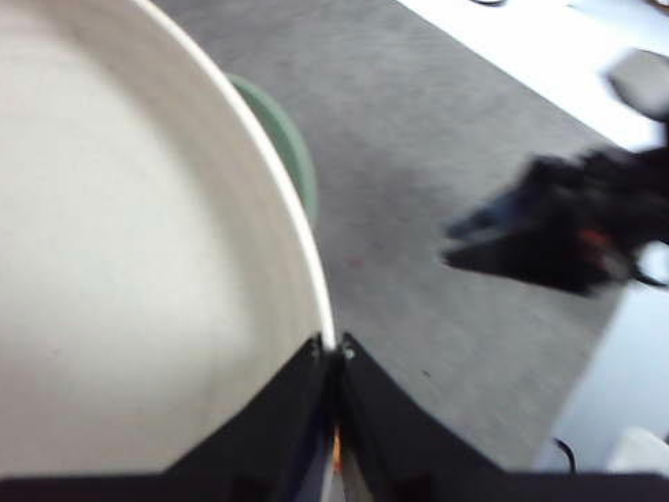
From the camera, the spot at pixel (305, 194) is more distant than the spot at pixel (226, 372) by 0.324m.
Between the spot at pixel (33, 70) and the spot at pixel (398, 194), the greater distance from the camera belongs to the spot at pixel (398, 194).
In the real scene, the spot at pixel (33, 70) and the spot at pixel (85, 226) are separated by 0.041m, point to point.
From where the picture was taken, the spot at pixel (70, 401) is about 0.165m away.
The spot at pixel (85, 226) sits 0.159m from the camera.
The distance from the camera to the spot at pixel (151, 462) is 0.163m.
